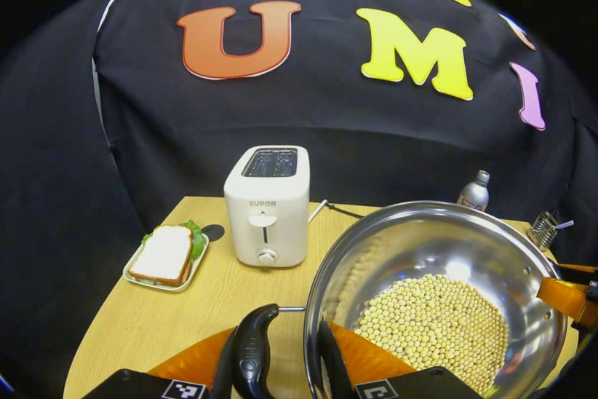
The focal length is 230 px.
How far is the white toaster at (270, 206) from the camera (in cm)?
31.1
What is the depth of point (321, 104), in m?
0.49
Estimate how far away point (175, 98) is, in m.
0.46
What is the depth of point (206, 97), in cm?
46.7
